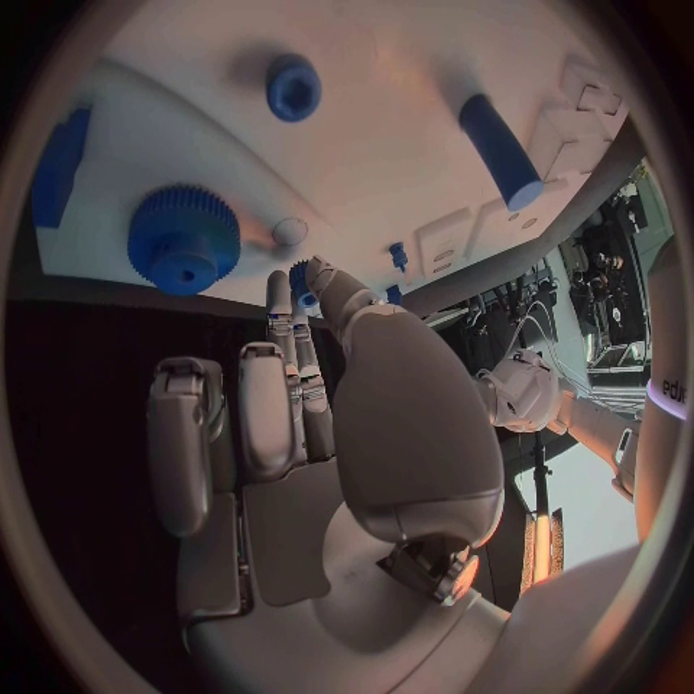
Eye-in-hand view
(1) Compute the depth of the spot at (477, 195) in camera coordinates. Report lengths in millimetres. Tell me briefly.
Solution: About 115 millimeters.
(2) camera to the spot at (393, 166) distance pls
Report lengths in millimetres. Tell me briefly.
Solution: Maybe 84 millimeters.
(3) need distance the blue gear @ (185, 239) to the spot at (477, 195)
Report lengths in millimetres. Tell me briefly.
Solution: Roughly 195 millimeters in a straight line.
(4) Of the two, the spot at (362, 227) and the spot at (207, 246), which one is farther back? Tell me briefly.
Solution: Looks like the spot at (362, 227).
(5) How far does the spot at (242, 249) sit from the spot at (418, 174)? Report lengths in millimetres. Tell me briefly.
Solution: roughly 113 millimeters
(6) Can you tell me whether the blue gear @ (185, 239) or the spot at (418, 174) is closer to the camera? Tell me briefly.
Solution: The blue gear @ (185, 239) is in front.
